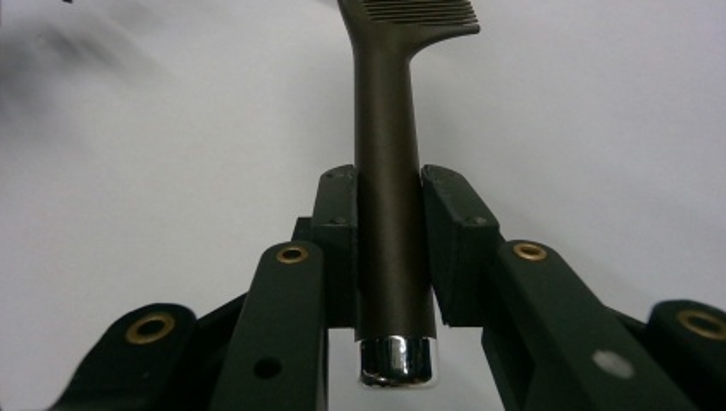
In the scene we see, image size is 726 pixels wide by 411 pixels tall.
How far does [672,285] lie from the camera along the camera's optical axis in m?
0.155

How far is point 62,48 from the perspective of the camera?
12.77 inches

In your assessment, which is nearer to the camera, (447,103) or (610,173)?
(610,173)

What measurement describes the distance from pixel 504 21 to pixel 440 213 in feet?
0.789

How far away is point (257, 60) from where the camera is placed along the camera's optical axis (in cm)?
27.6

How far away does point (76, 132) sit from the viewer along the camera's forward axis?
263 millimetres

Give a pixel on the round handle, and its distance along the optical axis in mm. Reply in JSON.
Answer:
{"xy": [387, 197], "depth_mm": 88}

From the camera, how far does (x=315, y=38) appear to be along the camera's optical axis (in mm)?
280

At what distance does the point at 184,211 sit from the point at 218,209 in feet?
0.070

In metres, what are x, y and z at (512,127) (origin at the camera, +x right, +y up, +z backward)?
(0.085, 0.044, -0.211)

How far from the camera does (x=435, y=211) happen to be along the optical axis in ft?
0.270

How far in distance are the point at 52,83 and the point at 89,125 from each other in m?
0.078

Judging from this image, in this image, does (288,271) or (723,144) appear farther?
(723,144)

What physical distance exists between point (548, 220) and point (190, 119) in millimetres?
229

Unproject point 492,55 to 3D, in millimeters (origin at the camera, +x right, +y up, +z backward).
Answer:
(86, 99, -245)

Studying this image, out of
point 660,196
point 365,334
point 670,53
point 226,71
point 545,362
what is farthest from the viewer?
point 226,71

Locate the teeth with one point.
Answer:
(420, 12)

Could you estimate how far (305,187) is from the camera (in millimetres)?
208

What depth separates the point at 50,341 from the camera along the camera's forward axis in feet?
0.599
